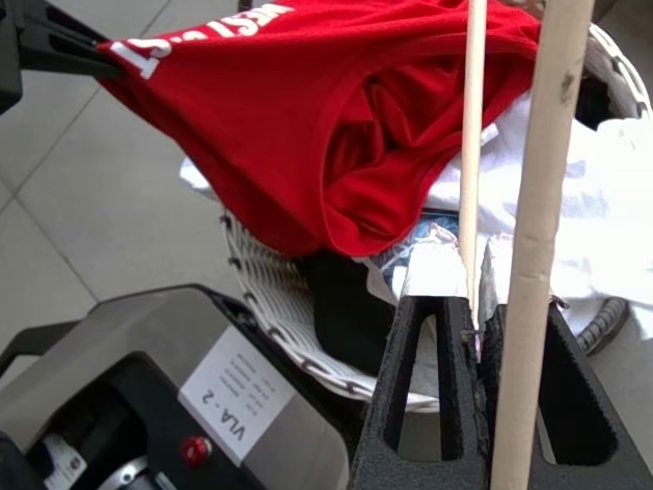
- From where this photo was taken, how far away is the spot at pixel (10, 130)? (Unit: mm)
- 1269 mm
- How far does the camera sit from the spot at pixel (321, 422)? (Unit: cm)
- 61.2 cm
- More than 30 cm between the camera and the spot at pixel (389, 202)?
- Yes
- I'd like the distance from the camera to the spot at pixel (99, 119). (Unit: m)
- 1.178 m
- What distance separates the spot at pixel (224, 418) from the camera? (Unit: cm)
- 65.8 cm
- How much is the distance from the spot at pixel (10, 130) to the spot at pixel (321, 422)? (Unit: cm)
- 92.2 cm
